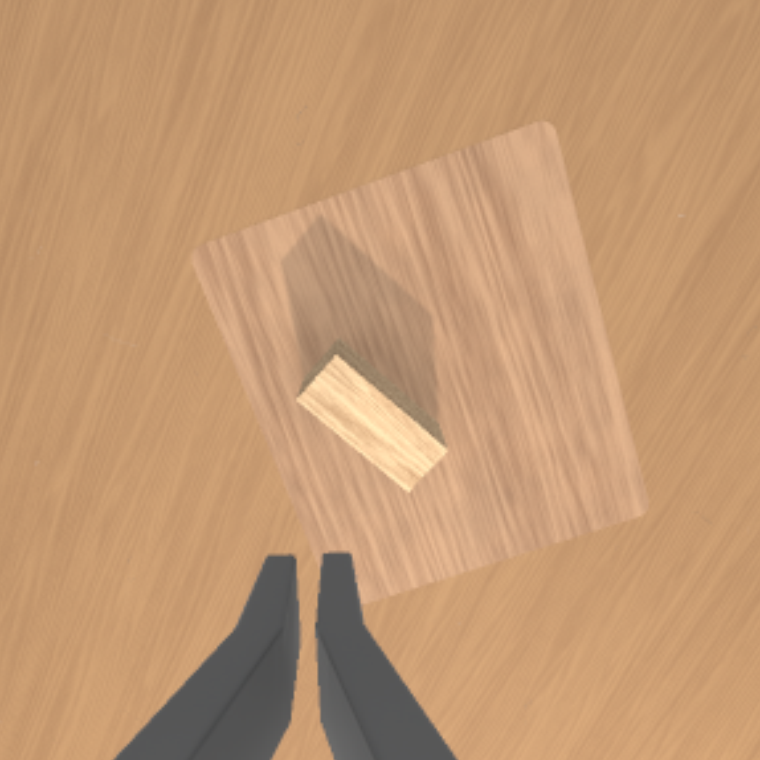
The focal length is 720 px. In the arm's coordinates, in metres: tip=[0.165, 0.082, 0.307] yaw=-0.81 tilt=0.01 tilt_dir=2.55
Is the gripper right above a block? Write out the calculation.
Block: pixel (372, 414)
Where the gripper would land: (347, 313)
Error right in the image ≈ 0.013 m
Error up in the image ≈ -0.051 m
Image right, in the arm's axes = (cos(yaw), sin(yaw)) = (cos(-0.81), sin(-0.81)) = (0.689, -0.724)
Image up, in the arm's axes = (-sin(yaw), cos(yaw)) = (0.724, 0.689)
Move = error right × image right + error up × image up = 0.013 × (0.689, -0.724) + (-0.051) × (0.724, 0.689) = (-0.028, -0.045) m
Target = tip + move = (0.165, 0.082) + (-0.028, -0.045) = (0.137, 0.037) m
Length of the move = √((-0.028)² + (-0.045)²) = 0.053 m
Lined up (within 0.02 m)? 0.053 ≥ 0.02, so no
